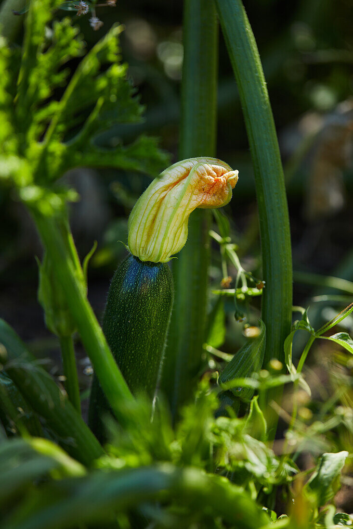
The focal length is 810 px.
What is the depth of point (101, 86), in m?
0.514
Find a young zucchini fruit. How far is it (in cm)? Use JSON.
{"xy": [152, 274], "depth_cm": 53.4}
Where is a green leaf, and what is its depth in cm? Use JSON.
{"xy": [290, 345], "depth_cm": 52.8}
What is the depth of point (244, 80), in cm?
53.7
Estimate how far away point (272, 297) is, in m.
0.543
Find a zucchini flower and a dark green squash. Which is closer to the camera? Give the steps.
Zucchini flower: at (176, 205), depth ≈ 49.5 cm
Dark green squash: at (135, 330), depth ≈ 55.3 cm
Comparison: 49.5 < 55.3
Closer to the camera: zucchini flower
